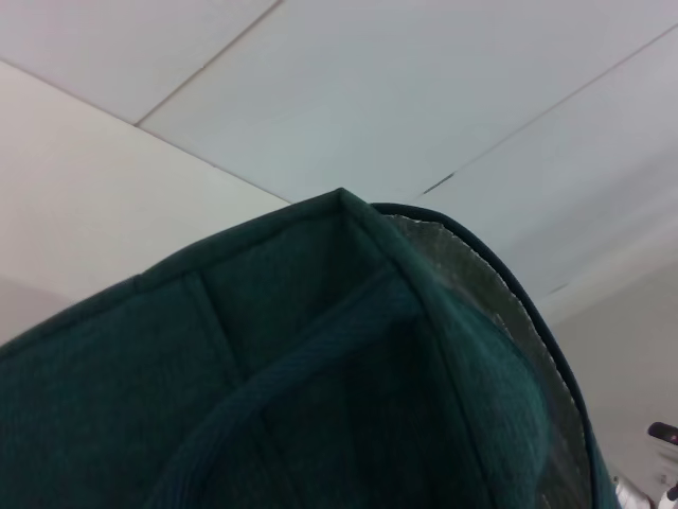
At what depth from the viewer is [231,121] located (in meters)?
0.549

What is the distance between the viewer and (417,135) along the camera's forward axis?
0.666 m

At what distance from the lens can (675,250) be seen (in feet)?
4.765

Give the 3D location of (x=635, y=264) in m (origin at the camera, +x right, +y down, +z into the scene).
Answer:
(0.663, 0.016, 1.427)

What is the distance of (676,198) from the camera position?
1.140 m

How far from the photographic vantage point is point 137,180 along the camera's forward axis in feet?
1.617

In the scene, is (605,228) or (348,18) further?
(605,228)

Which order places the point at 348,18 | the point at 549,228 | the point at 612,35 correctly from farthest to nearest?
the point at 549,228 → the point at 612,35 → the point at 348,18

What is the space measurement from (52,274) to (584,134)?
0.648m

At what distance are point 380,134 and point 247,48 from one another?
19.6 cm

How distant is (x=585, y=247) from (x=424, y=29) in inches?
30.89

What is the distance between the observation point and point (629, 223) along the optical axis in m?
1.166

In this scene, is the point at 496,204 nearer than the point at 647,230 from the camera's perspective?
Yes

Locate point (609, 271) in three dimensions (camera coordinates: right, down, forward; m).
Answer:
(0.598, 0.032, 1.404)

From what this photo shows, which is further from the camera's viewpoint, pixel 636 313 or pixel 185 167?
pixel 636 313

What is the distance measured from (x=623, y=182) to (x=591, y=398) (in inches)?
31.68

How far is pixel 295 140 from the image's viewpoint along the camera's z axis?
604 millimetres

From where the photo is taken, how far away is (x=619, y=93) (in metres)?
0.744

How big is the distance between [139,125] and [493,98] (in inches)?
13.83

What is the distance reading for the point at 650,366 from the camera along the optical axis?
157.7cm

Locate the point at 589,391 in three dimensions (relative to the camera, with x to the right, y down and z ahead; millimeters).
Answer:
(638, 334, 1616)

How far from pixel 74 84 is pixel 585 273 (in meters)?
1.137

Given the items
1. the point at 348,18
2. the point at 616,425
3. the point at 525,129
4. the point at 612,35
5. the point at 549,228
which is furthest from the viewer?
the point at 616,425
